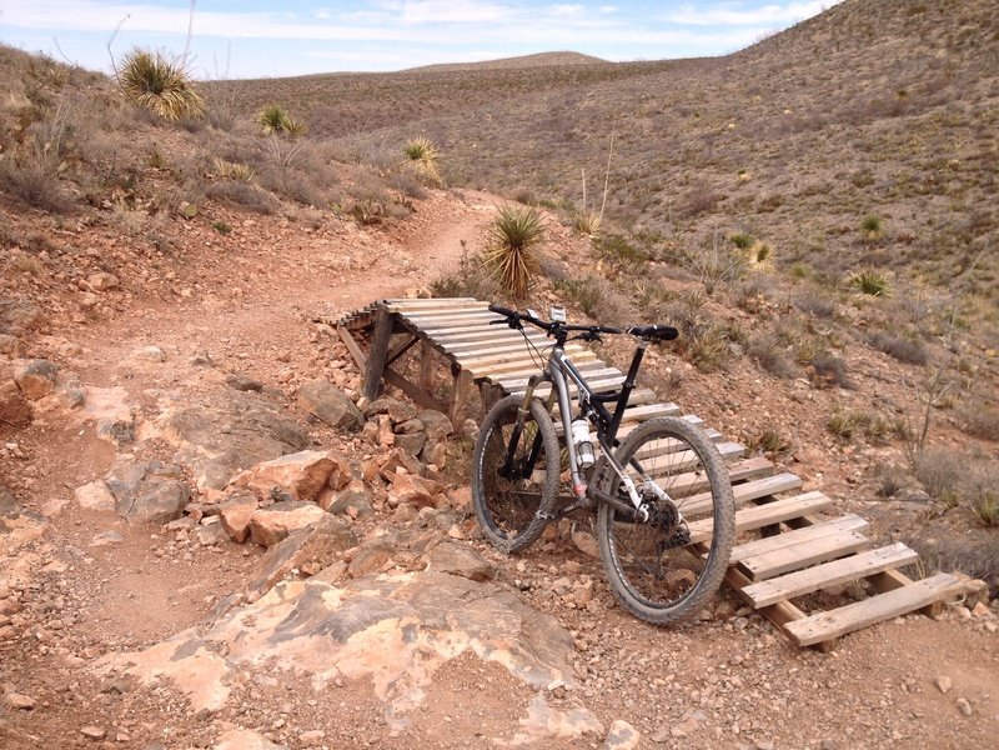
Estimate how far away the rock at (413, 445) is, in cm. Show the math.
Edge pixels: (394, 443), (425, 443)
Real span ≈ 25.3 cm
Span in the image = 425 - 394 = 31 px
Focal length ≈ 730 px
Distance = focal length * real span / span in the image = 730 * 25.3 / 31 = 595.8 cm
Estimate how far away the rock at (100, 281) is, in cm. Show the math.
Edge pixels: (87, 284), (119, 280)
Real span ≈ 31.9 cm
Span in the image = sqrt((119 - 87)^2 + (284 - 280)^2) = 32 px
Distance = focal length * real span / span in the image = 730 * 31.9 / 32 = 727.7 cm
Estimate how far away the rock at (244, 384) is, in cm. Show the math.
Edge pixels: (226, 379), (263, 387)
Real span ≈ 31.3 cm
Span in the image = sqrt((263 - 226)^2 + (387 - 379)^2) = 38 px
Distance = focal length * real span / span in the image = 730 * 31.3 / 38 = 601.3 cm
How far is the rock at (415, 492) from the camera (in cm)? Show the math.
Edge pixels: (390, 485), (441, 495)
Real span ≈ 35.7 cm
Span in the image = sqrt((441 - 390)^2 + (495 - 485)^2) = 52 px
Distance = focal length * real span / span in the image = 730 * 35.7 / 52 = 501.2 cm
